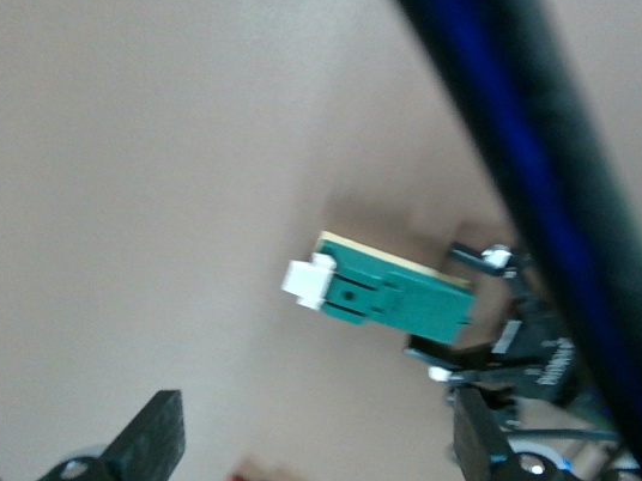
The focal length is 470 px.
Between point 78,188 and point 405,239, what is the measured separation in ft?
0.807

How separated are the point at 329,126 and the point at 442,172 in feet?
0.281

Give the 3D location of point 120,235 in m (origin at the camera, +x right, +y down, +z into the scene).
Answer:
(-0.153, -0.004, 0.363)

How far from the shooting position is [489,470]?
11.0cm

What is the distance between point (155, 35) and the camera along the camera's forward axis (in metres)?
0.310

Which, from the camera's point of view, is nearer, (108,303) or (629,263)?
(629,263)

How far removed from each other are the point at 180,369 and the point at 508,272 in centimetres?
27.9

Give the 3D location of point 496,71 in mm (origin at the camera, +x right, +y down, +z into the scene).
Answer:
(73, -71, 188)

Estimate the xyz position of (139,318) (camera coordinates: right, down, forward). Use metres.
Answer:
(-0.148, 0.064, 0.389)

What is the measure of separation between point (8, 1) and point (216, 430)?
1.191 ft

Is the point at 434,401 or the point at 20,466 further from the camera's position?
the point at 20,466

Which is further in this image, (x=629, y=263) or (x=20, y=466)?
(x=20, y=466)

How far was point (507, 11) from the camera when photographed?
238mm

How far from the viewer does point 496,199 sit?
12.85 inches

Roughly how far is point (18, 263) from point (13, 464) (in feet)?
0.710

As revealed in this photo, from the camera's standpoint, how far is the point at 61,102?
0.331 m

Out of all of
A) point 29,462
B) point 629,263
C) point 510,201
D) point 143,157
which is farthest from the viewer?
point 29,462

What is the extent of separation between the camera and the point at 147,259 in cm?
36.8

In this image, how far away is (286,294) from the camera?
1.210 feet

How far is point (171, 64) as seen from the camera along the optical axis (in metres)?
0.315

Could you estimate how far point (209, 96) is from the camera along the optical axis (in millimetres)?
320

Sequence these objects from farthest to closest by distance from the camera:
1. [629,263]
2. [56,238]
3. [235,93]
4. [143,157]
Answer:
[56,238] → [143,157] → [235,93] → [629,263]

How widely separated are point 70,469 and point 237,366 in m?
0.295
